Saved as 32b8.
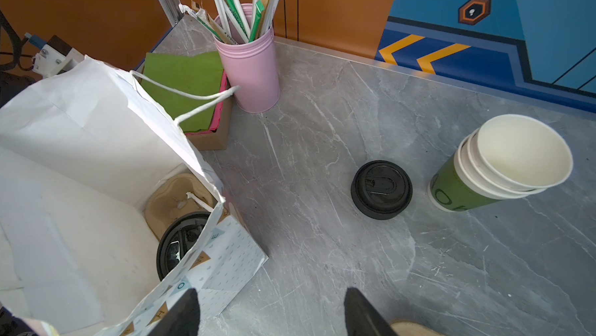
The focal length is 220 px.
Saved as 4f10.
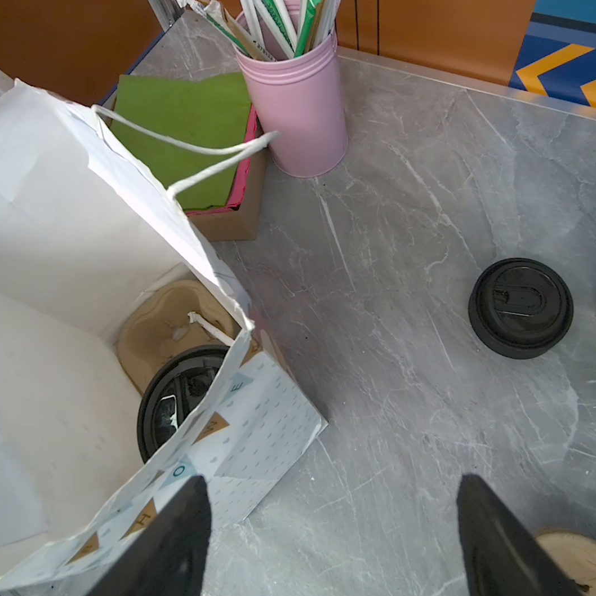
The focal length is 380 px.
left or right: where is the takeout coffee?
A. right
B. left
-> B. left
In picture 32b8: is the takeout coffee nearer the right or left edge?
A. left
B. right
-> A. left
